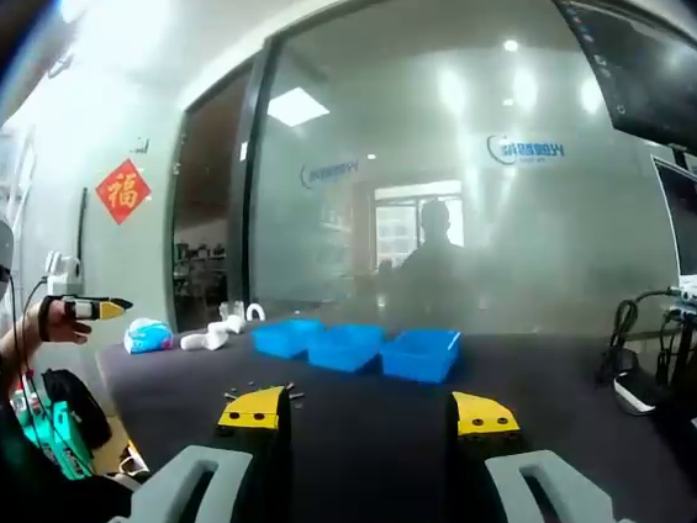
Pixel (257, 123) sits 1.04m from the camera.
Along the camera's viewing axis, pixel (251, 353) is 0.57m out.
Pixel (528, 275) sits 0.57m from the camera.
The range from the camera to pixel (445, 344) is 0.50m.
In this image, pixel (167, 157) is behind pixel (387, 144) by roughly 0.70m.
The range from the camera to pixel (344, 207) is 0.84m.
